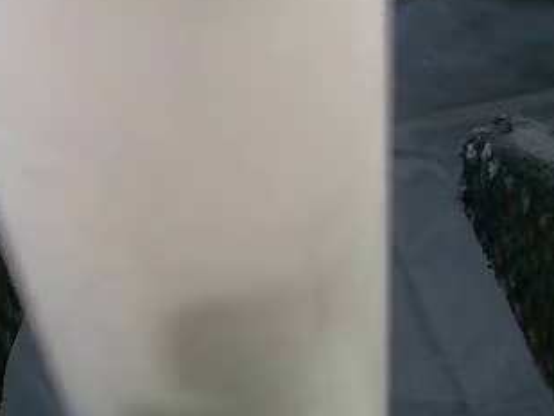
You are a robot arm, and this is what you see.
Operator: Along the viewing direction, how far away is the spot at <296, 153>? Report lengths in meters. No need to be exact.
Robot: 0.07 metres
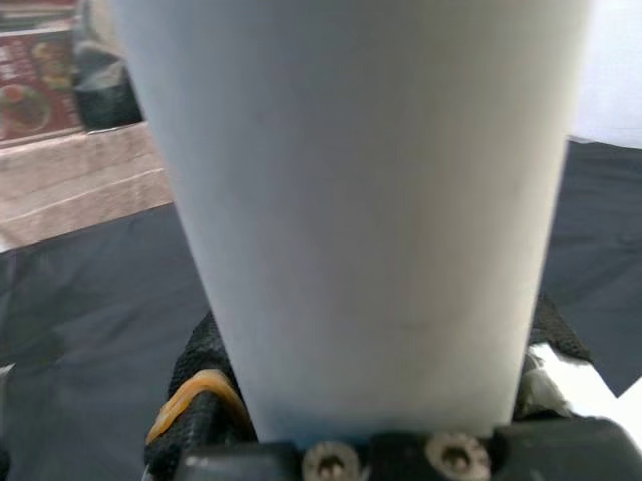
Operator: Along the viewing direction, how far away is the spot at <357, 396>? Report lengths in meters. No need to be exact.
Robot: 0.06 metres
